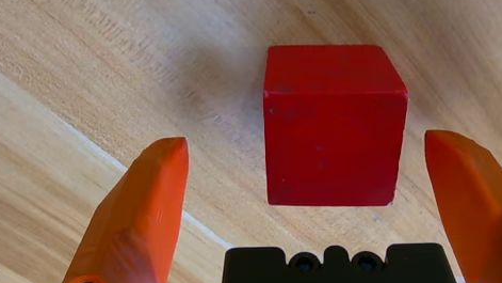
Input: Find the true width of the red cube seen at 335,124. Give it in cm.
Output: 4 cm
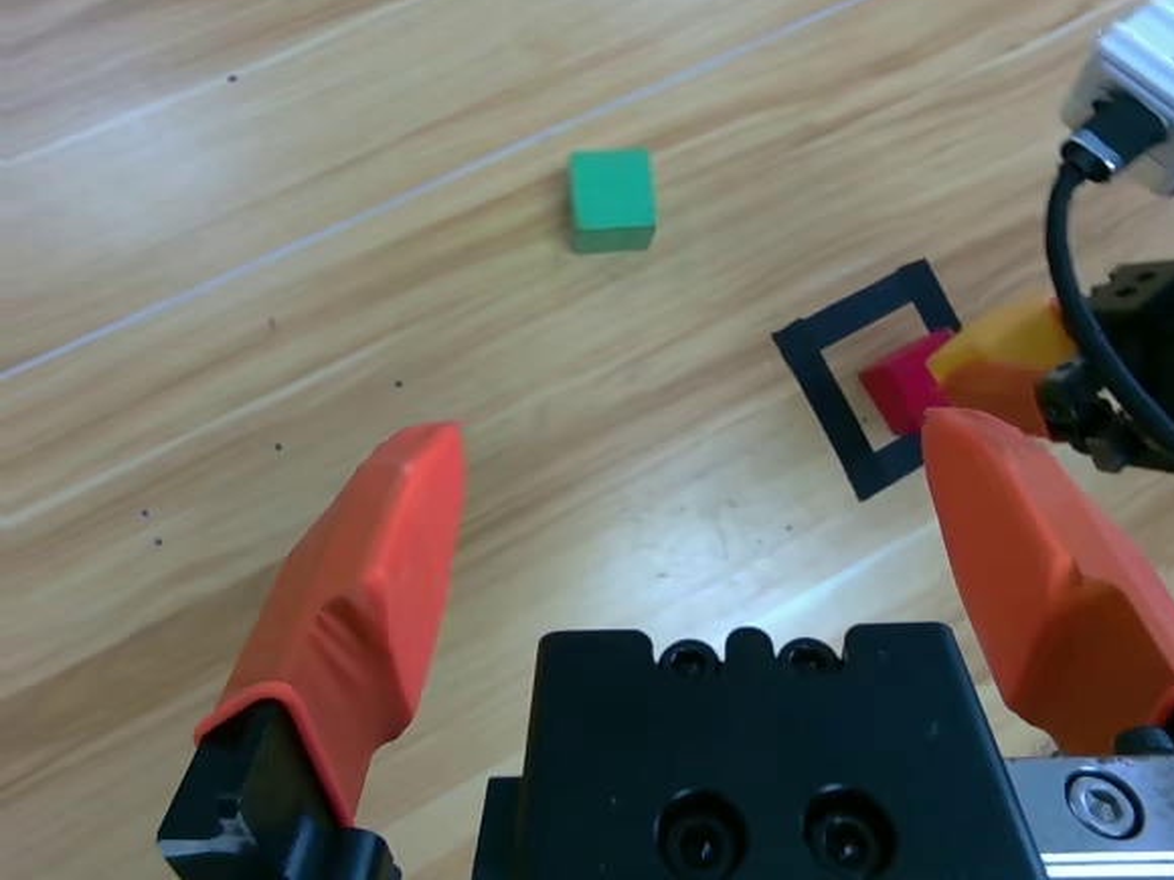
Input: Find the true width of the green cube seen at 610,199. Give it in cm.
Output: 4 cm
